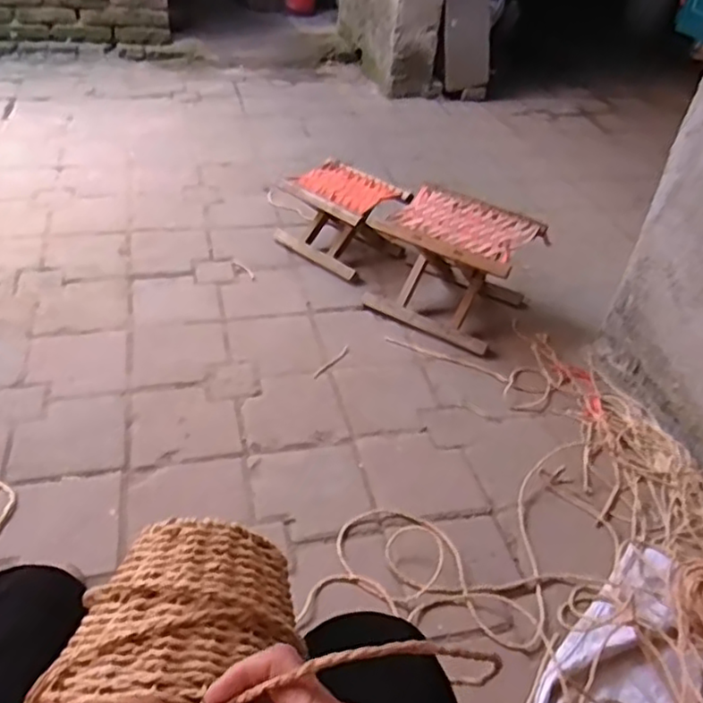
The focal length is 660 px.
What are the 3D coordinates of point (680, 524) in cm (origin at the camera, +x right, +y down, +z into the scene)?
(59.9, 31.5, 119.7)

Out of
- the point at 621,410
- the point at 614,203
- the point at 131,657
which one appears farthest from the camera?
the point at 614,203

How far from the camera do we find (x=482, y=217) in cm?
154.7

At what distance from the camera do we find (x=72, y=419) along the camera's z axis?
48.75 inches

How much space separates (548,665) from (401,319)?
840 mm

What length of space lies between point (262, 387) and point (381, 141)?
144.8cm

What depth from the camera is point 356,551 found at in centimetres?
106.0

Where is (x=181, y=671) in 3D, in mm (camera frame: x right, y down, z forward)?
(-99, 185, 381)

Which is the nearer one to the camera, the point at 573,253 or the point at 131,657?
the point at 131,657

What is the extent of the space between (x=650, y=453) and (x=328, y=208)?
0.911 meters

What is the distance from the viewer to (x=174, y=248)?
173.5 centimetres

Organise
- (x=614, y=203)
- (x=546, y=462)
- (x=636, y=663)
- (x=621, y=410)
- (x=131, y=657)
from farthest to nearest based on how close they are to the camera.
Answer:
(x=614, y=203) > (x=621, y=410) > (x=546, y=462) > (x=636, y=663) > (x=131, y=657)

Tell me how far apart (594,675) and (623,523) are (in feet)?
1.050

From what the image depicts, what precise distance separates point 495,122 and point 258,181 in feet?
3.580

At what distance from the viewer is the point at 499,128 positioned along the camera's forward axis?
2.612 metres

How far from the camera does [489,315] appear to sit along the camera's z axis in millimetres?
1640

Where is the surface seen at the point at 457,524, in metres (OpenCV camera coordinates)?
(0.182, 0.297, 1.128)

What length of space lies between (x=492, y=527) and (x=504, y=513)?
40mm

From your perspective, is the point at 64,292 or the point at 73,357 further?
the point at 64,292

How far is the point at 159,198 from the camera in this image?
6.341ft

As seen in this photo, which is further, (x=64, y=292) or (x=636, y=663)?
(x=64, y=292)

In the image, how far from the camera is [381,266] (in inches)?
69.39

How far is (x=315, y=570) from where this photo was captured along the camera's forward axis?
1.033 metres
